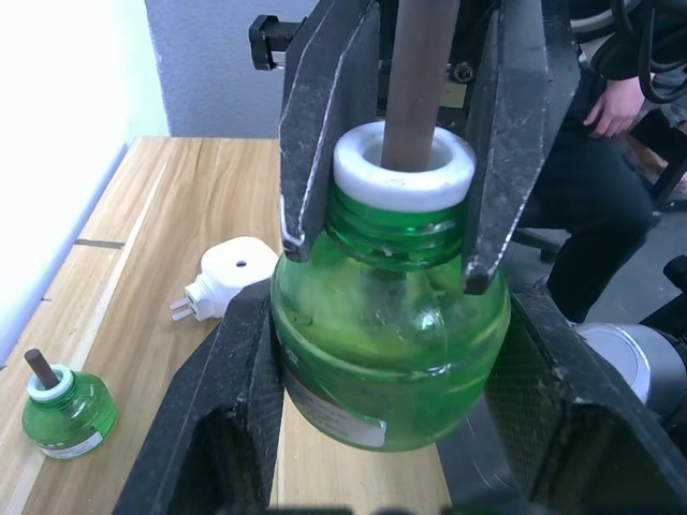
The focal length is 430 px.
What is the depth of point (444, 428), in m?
0.074
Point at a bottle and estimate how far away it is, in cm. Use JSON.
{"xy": [390, 351], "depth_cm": 6.3}
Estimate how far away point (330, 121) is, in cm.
6.6
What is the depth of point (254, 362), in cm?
6.4
